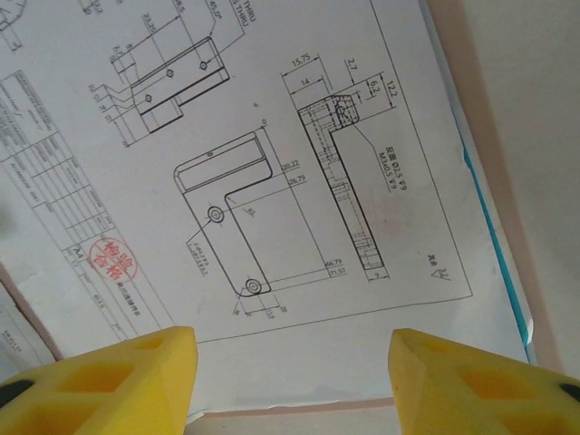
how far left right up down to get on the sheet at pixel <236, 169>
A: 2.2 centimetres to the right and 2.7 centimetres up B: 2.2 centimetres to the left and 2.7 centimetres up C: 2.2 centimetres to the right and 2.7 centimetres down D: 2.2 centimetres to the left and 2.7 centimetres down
B
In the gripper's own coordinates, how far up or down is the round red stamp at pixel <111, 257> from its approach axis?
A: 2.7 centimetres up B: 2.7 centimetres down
B
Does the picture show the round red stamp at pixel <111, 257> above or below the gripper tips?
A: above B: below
A
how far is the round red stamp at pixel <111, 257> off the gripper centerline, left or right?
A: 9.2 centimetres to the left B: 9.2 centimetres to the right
A
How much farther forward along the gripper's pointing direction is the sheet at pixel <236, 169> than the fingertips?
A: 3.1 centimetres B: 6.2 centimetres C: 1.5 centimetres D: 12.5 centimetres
B
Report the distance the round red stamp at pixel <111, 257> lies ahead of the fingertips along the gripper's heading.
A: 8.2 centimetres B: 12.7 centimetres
A
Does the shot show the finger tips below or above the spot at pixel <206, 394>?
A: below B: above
B
